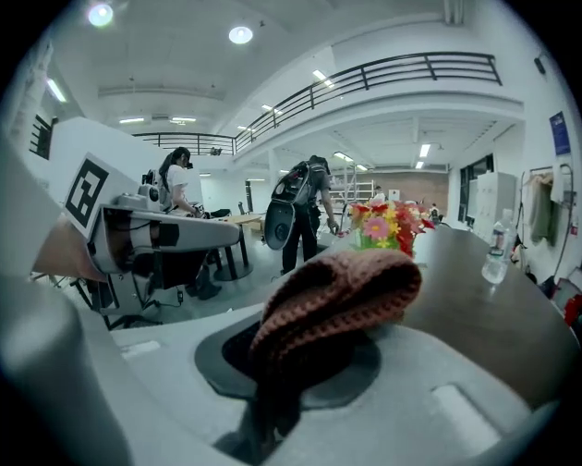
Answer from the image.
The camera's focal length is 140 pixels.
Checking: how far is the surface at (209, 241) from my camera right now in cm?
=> around 12.0cm
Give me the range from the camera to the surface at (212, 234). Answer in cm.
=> around 12.3cm
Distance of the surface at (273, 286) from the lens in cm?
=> around 34.1cm
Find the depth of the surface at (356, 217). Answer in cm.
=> around 24.1cm
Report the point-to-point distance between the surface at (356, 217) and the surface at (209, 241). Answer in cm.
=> around 23.3cm
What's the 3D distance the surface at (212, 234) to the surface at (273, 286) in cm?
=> around 25.8cm
